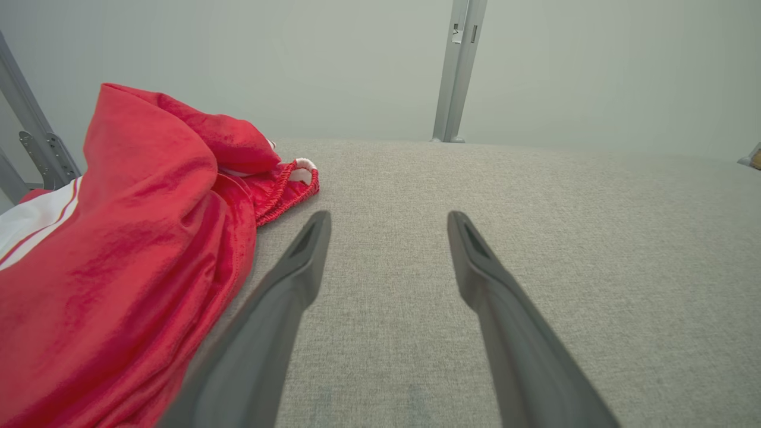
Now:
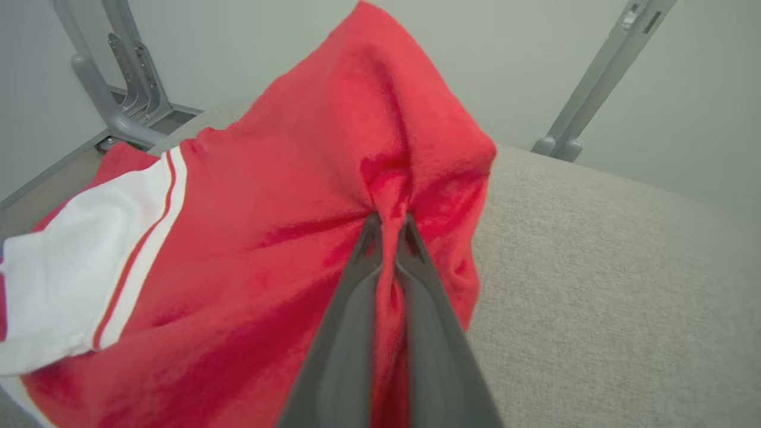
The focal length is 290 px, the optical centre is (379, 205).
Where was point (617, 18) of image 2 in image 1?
[447, 37]
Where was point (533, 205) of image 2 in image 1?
[385, 166]
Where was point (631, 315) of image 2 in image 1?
[454, 212]
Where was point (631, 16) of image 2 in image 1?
[456, 33]
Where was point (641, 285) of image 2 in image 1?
[464, 195]
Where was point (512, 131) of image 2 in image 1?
[404, 140]
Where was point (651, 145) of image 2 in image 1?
[514, 125]
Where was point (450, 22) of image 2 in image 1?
[325, 65]
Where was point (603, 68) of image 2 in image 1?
[453, 75]
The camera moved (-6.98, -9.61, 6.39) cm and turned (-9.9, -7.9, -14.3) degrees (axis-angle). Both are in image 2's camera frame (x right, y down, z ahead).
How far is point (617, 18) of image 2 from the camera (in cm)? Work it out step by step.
Match in image 1: (447, 37)
Lens distortion: too large to triangulate
Estimated depth ≈ 45.3 cm
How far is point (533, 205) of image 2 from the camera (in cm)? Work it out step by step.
Match in image 1: (385, 166)
Lens distortion: small
Without the rotation = (385, 166) rotated by (9.9, 7.9, 14.3) degrees = (443, 121)
Disparity in x = 443 - 533 = -90 px
Pixels from centre = 443 - 379 = 64 px
Depth = (focal length · move right - pixels from centre · move ahead) / disparity = (290 · (-6.98) - 64 · 6.39) / (-90) = (-2024.2 - 408.96) / (-90) = -2433.16 / (-90) = 27.0 cm
